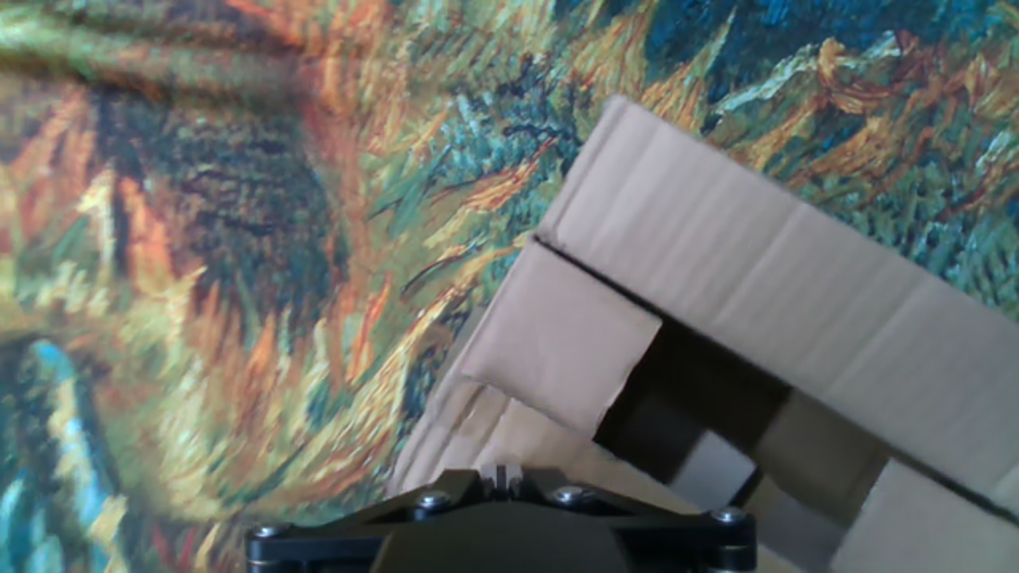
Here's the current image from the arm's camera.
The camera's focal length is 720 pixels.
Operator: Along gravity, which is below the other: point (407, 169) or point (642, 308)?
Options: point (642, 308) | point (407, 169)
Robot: point (407, 169)
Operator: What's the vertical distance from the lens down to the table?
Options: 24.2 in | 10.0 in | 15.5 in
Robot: 15.5 in
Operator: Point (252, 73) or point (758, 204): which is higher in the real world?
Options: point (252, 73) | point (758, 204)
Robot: point (758, 204)
